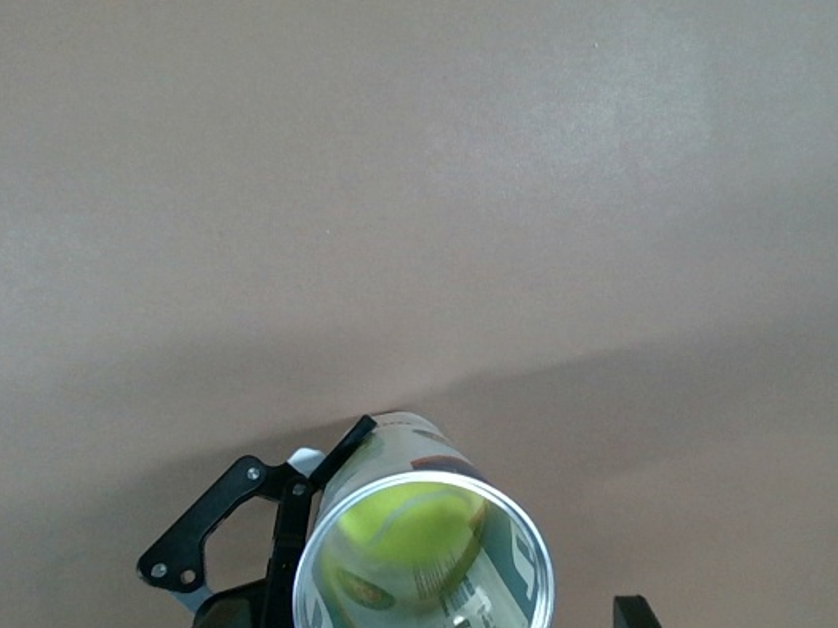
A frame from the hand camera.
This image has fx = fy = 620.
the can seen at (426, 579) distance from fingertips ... 9.8 centimeters
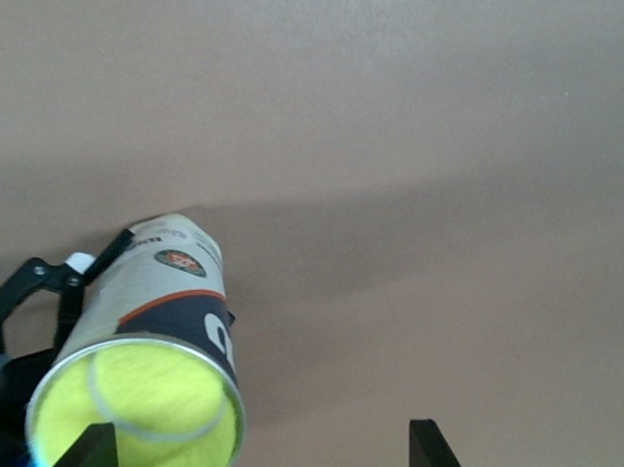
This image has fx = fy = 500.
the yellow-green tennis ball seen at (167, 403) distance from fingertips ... 4.1 centimeters
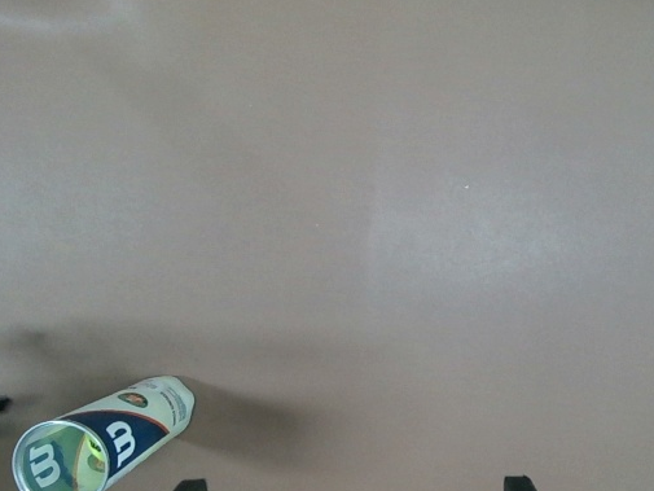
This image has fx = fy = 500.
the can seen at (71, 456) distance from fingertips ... 42.1 centimeters
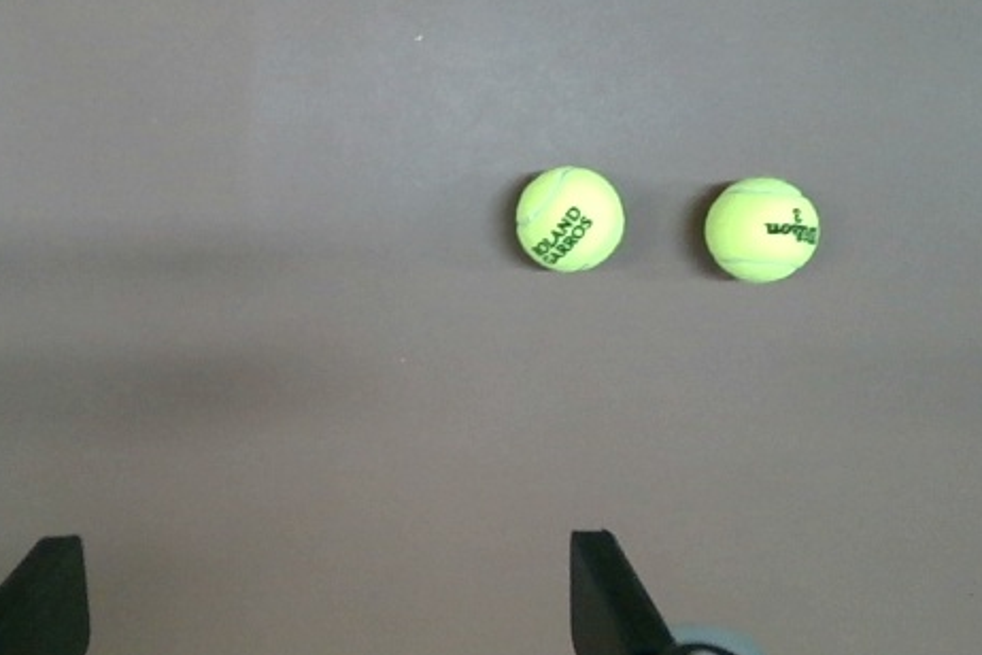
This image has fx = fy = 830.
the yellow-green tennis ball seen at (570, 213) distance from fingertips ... 37.7 centimeters
